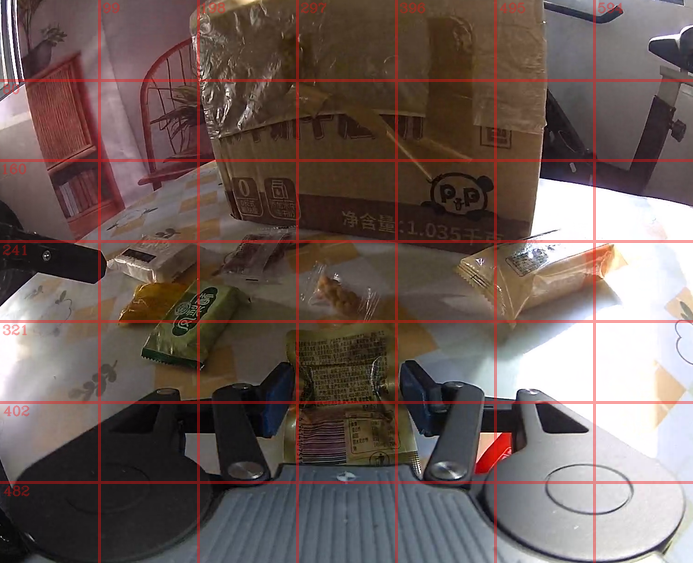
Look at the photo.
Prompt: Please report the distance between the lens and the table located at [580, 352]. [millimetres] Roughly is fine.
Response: 158 mm

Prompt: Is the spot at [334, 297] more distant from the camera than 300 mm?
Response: no

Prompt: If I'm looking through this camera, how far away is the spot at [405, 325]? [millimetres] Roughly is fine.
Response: 200 mm

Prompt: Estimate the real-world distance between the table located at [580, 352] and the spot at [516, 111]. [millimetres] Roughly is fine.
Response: 145 mm

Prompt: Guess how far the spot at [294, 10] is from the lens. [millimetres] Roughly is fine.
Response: 184 mm

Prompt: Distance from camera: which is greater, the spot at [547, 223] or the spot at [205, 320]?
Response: the spot at [547, 223]

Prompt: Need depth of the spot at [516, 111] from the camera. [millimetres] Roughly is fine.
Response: 171 mm

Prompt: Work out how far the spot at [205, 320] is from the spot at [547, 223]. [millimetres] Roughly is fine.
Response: 299 mm

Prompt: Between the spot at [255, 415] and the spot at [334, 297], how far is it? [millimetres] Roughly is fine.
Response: 128 mm

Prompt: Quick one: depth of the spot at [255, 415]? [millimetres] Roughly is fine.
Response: 91 mm

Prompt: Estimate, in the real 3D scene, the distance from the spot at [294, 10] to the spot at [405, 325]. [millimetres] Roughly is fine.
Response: 227 mm

